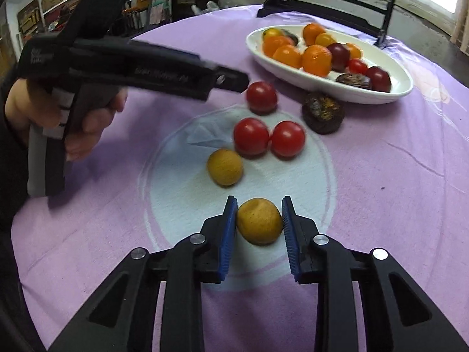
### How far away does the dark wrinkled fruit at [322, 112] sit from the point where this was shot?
It's 172 millimetres away.

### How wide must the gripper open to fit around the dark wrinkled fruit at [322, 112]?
Somewhere near 41 millimetres.

